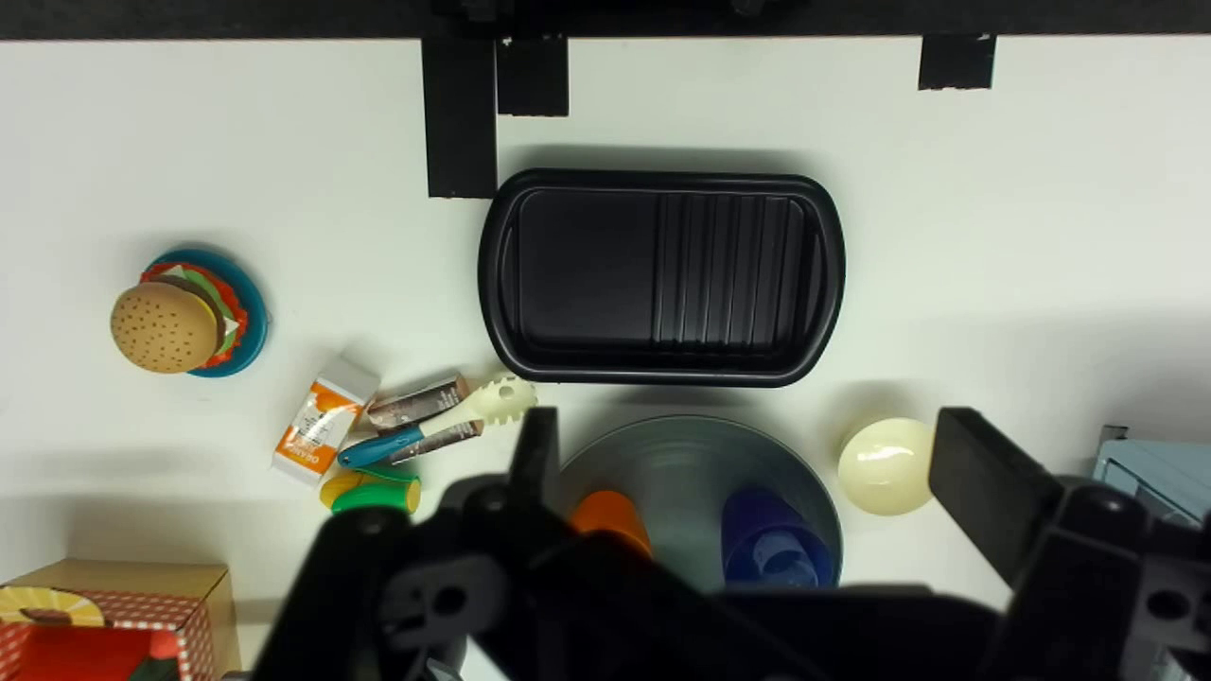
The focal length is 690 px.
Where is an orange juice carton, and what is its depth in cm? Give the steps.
Pixel: (342, 389)
Opposite edges: (292, 476), (356, 366)
Size in pixels = √((356 - 292)² + (476 - 366)²) = 127 px
True size ≈ 9.3 cm
Depth = focal length · true size / size in pixels = 690 · 9.3 / 127 = 50.5 cm
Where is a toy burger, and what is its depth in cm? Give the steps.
Pixel: (186, 320)
Opposite edges: (184, 372), (196, 249)
Size in pixels = √((196 - 184)² + (372 - 249)²) = 124 px
True size ≈ 9.1 cm
Depth = focal length · true size / size in pixels = 690 · 9.1 / 124 = 50.6 cm
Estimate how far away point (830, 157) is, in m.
0.491
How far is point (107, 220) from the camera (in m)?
0.507
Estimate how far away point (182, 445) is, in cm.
56.0
